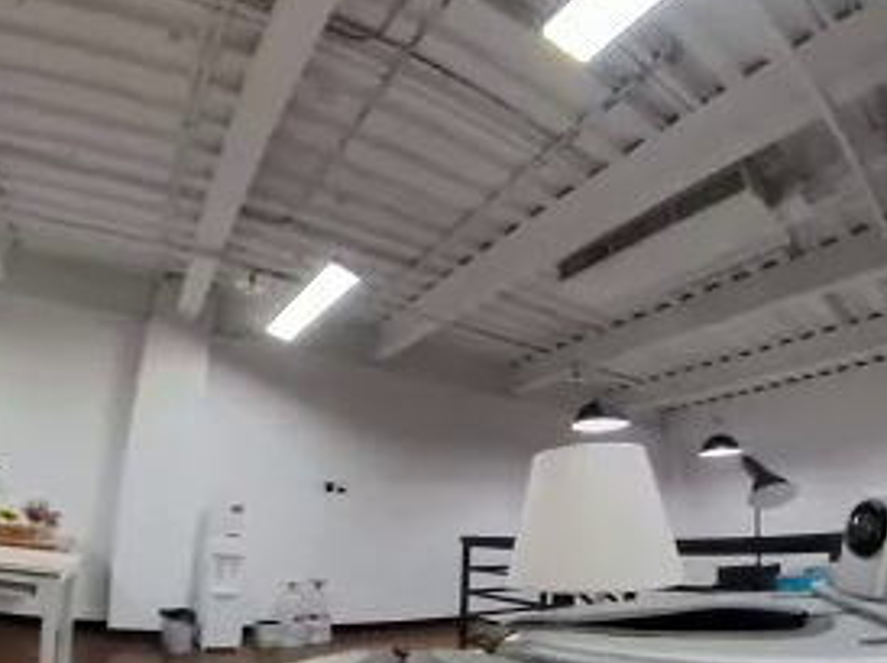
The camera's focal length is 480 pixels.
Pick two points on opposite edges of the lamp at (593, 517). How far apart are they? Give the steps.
Real size ≈ 16.1 cm
Edge pixels: (522, 517), (665, 517)
Apparent size = 665 - 522 = 143 px
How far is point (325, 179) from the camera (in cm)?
256.9
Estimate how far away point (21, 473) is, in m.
2.93
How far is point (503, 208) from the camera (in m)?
2.76
